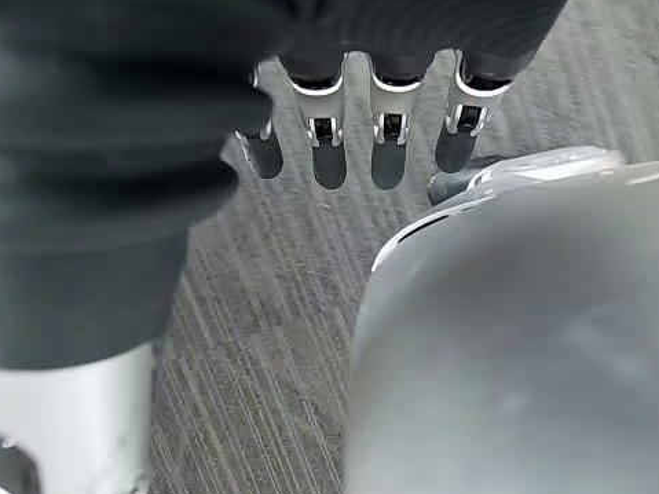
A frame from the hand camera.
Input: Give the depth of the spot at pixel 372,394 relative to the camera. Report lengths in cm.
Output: 14.3 centimeters
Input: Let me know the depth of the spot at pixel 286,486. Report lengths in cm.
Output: 79.5 centimeters
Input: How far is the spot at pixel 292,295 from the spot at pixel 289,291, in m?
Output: 0.008 meters
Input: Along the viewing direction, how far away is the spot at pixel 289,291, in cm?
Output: 72.5 centimeters
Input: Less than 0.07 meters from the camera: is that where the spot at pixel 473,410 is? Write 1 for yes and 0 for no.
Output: 0
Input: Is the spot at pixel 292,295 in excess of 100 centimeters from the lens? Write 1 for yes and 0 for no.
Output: 0
